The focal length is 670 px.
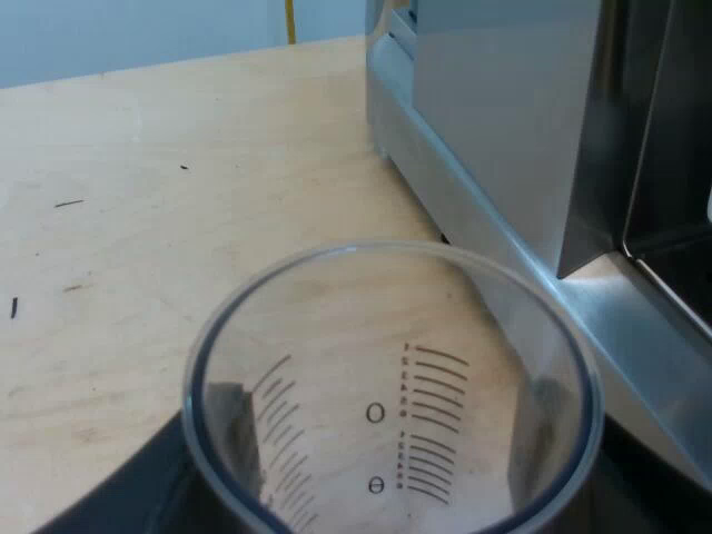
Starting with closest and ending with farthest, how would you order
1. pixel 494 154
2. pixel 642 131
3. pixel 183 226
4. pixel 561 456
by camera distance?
pixel 561 456
pixel 642 131
pixel 494 154
pixel 183 226

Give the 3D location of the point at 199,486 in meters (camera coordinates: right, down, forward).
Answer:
(-0.021, 0.026, 0.086)

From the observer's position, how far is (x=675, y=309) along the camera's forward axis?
0.17 m

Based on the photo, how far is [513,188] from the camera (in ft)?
0.67

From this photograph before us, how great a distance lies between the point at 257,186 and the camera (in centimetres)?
31.8

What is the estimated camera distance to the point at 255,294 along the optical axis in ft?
0.34

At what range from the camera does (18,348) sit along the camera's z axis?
245 mm

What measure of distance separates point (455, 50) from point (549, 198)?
0.228 feet

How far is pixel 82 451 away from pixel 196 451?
0.464ft

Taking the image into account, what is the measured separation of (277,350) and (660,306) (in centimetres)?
11.1

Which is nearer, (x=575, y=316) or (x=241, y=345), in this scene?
(x=241, y=345)

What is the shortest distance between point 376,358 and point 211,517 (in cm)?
3.7

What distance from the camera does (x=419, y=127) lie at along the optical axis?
0.856 ft

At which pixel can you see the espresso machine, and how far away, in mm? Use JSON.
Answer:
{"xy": [501, 124], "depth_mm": 202}

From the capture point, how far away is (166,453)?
90mm

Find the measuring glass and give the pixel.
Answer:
(392, 367)

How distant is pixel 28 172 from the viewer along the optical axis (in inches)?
13.06

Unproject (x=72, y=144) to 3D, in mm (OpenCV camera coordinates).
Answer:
(-151, -72, 351)

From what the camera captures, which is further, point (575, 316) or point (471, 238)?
point (471, 238)
